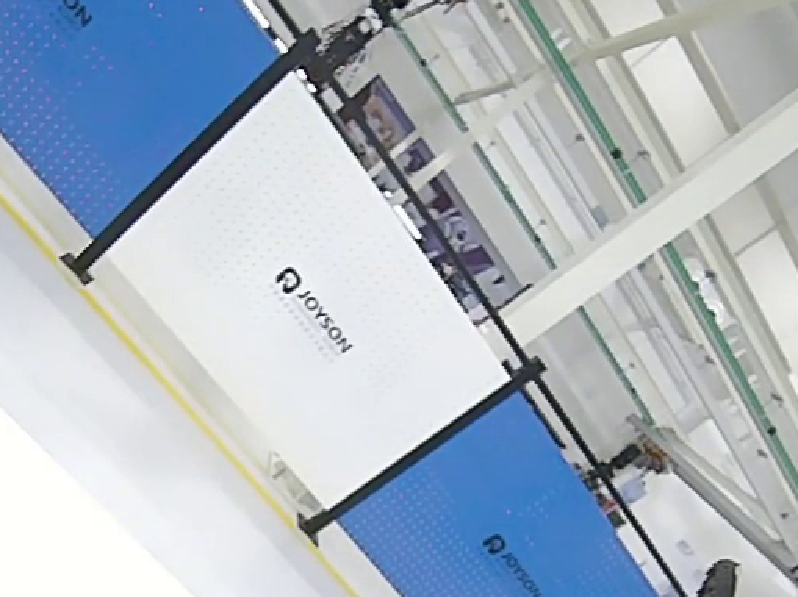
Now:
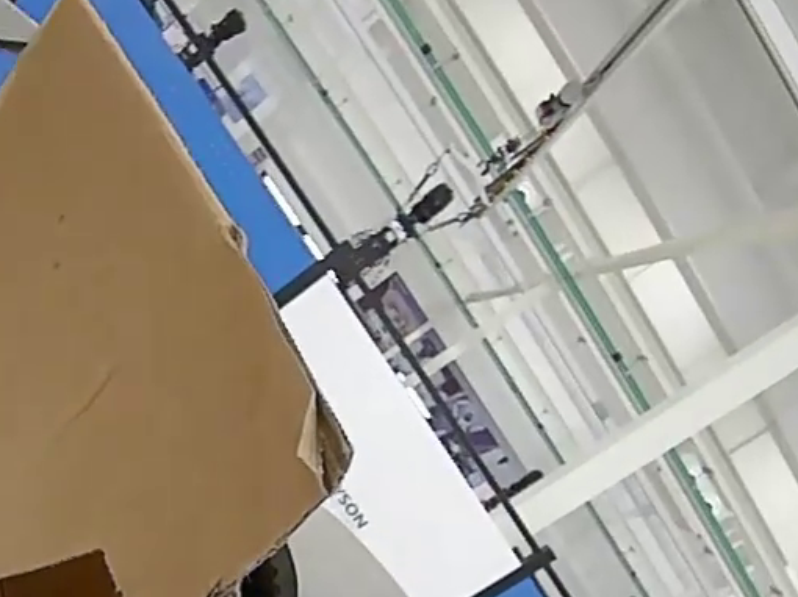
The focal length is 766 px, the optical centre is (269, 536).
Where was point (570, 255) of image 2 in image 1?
[566, 41]
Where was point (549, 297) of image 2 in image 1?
[544, 90]
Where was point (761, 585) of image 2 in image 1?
[762, 392]
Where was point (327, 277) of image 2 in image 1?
[294, 76]
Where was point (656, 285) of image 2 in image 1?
[659, 69]
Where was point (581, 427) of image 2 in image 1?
[580, 236]
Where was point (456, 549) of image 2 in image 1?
[445, 370]
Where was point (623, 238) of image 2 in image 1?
[624, 16]
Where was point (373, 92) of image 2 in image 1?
out of view
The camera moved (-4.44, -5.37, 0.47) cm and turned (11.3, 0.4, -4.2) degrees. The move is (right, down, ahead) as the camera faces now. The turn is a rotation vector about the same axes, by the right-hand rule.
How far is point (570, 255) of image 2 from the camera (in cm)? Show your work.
Same point in image 1: (566, 41)
Lens distortion: too large to triangulate
Depth by eye ≈ 472.8 cm
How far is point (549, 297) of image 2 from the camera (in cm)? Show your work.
Same point in image 1: (544, 90)
Lens distortion: too large to triangulate
Depth by eye ≈ 477.6 cm
